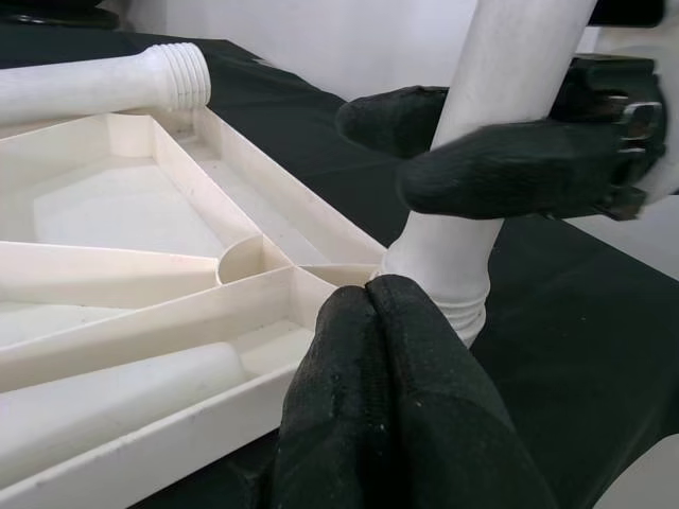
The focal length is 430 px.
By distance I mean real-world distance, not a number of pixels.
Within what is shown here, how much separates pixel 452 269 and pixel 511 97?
7.4 centimetres

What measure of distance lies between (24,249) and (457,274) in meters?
0.20

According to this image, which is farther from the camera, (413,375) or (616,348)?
(616,348)

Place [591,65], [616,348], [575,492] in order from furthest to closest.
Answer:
[616,348] → [575,492] → [591,65]

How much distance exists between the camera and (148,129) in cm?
33.8

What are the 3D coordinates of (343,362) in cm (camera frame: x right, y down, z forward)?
(-0.1, 1.7, 6.7)

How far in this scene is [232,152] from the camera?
1.171ft

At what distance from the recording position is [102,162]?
12.48 inches

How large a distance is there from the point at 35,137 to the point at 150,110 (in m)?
0.09

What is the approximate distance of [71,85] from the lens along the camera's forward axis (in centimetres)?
30.8

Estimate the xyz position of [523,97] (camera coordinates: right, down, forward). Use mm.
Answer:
(56, -49, 137)

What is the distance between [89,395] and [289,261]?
10.4 centimetres

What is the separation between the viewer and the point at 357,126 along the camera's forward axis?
7.02 inches

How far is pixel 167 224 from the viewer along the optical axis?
0.28m

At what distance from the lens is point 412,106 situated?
17.0cm

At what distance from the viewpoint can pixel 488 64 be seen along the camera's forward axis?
13.7cm

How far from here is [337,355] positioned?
69 mm

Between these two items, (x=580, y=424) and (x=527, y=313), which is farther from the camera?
(x=527, y=313)

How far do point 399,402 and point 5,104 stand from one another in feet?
1.12

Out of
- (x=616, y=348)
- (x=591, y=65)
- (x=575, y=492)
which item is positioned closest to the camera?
(x=591, y=65)

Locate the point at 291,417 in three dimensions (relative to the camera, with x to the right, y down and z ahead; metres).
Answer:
(-0.008, 0.025, 0.065)

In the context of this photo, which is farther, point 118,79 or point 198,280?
point 118,79
